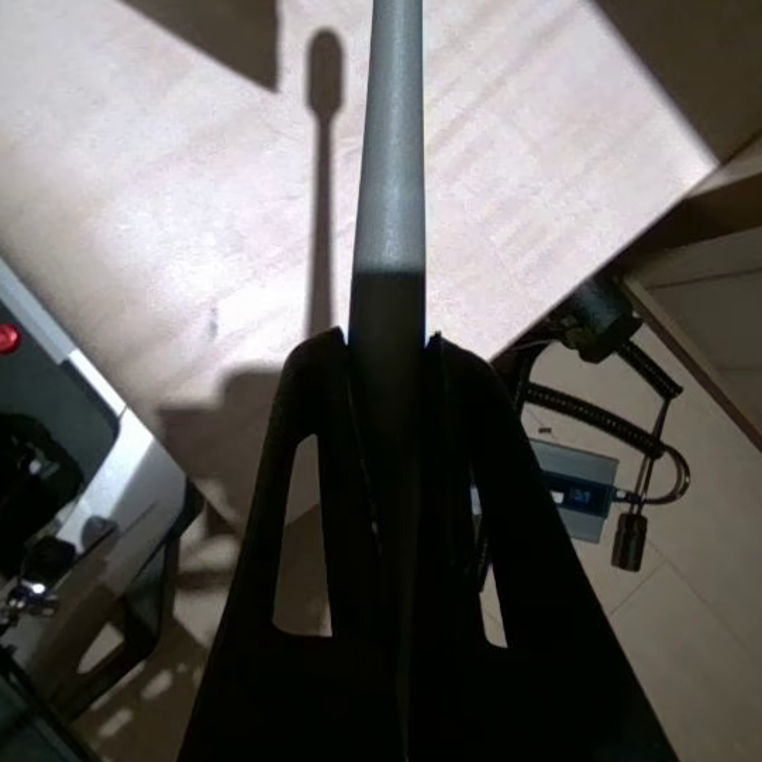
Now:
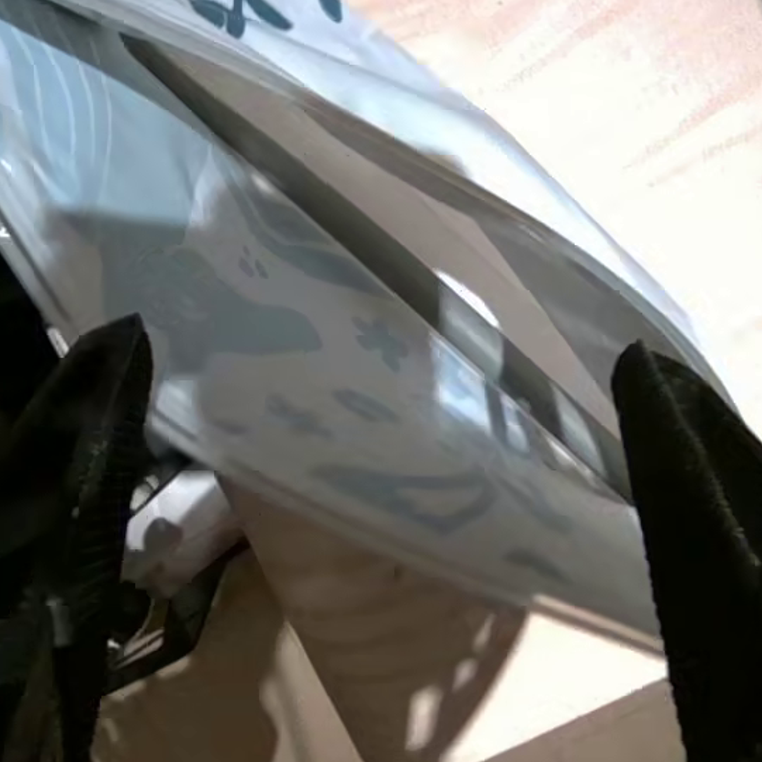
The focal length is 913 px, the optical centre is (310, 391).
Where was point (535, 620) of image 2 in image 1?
hidden
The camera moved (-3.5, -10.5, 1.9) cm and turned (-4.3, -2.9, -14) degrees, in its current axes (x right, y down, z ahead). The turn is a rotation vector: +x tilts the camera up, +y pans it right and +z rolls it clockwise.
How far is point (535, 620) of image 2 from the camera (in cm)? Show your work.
In image 1: hidden, so can't triangulate
Depth by eye ≈ 28.1 cm
